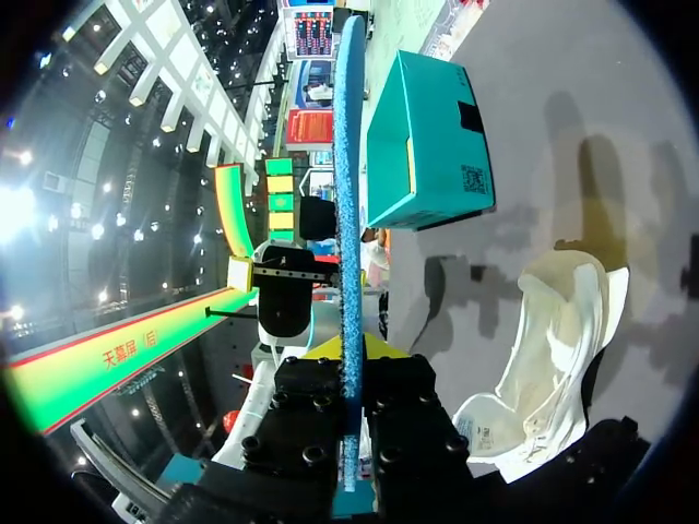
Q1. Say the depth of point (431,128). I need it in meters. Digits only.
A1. 0.293

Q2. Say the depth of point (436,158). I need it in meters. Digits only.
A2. 0.292

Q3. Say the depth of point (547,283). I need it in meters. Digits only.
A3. 0.112

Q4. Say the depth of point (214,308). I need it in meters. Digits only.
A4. 6.506

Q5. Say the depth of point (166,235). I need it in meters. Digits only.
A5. 5.002

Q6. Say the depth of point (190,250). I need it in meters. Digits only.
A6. 6.040

